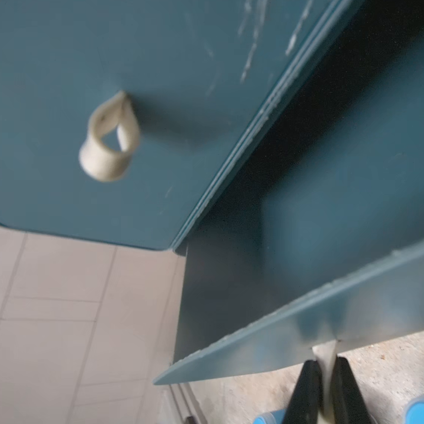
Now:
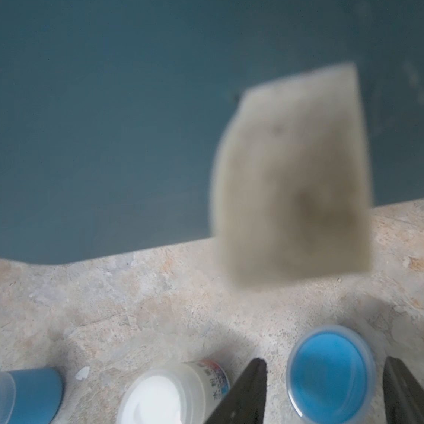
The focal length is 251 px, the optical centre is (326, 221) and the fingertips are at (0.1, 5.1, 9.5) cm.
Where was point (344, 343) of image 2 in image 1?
out of view
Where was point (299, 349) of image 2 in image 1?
[407, 414]
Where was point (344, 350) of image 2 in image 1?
out of view
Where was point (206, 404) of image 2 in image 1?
out of view
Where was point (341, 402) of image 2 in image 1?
out of view
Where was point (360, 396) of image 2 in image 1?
out of view
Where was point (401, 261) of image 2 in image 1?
out of view
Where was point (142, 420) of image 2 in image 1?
out of view
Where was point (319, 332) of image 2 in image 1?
[419, 400]
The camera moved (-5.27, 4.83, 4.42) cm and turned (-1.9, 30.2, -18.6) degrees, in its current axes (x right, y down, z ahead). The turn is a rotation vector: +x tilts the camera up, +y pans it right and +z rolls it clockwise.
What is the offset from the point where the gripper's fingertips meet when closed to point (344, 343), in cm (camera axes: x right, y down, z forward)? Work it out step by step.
In image 1: out of view, so can't triangulate
Depth ≈ 9.3 cm
Right of the camera ≈ 0.7 cm
Down from the camera ≈ 4.2 cm
From the fingertips = (right, down, depth) - fingertips = (0.7, 4.2, 9.3) - (0.1, 5.1, 9.5) = (0.6, -0.9, -0.2) cm
Would the fingertips close on that exact spot? yes
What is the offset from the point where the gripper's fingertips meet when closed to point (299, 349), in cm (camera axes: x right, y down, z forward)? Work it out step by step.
In image 1: (407, 414)
Lens distortion: small
With the camera's turn undone = (407, 414) rotated by (1.9, -30.2, 18.6) degrees = (207, 402)
Shift in x = 207 - 299 = -92 px
Pixels from centre = 207 - 326 = -119 px
Depth = (focal length * move right - pixels from centre * move ahead) / shift = (251 * (-5.27) - (-119) * 4.42) / (-92) = (-1322.77 - (-525.98)) / (-92) = -796.79 / (-92) = 8.7 cm
Right of the camera ≈ -0.9 cm
Down from the camera ≈ 4.1 cm
From the fingertips = (right, down, depth) - fingertips = (-0.9, 4.1, 8.7) - (0.1, 5.1, 9.5) = (-1.0, -1.0, -0.8) cm
Would the fingertips close on that exact spot? maybe
